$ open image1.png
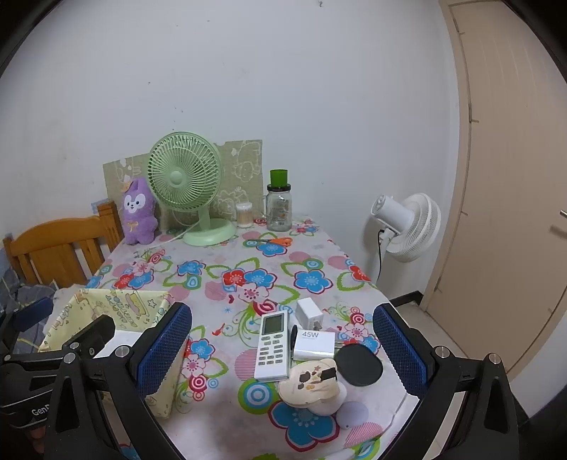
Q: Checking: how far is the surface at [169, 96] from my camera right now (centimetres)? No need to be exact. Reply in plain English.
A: Close to 52 cm.
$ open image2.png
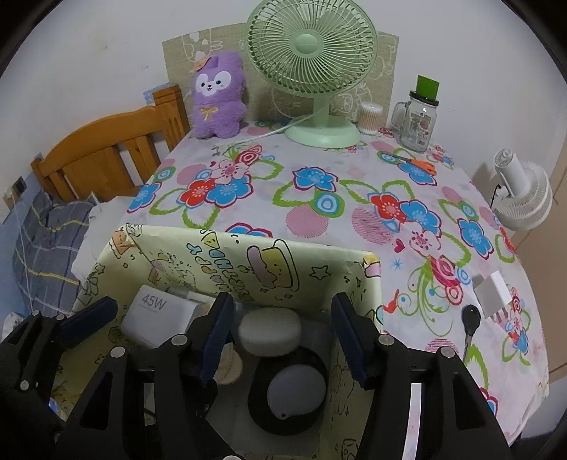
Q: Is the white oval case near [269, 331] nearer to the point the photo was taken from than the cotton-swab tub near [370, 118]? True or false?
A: True.
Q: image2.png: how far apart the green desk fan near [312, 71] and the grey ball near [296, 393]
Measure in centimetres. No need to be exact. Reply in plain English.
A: Best guess: 40 cm.
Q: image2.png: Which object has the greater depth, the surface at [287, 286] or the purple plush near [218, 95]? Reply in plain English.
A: The purple plush near [218, 95] is more distant.
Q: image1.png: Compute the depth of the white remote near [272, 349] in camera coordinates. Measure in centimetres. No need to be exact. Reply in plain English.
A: About 27 cm from the camera.
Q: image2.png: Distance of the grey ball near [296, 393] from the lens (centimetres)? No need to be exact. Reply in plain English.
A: It's roughly 12 cm from the lens.
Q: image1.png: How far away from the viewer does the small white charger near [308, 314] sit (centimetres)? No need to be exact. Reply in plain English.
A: The depth is 31 cm.
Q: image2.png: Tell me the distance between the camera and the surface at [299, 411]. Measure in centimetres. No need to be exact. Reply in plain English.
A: Around 12 cm.
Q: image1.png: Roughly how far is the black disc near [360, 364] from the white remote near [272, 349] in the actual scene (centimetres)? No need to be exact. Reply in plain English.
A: It comes to 12 cm.
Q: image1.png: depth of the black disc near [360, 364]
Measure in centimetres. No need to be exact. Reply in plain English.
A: Roughly 24 cm.
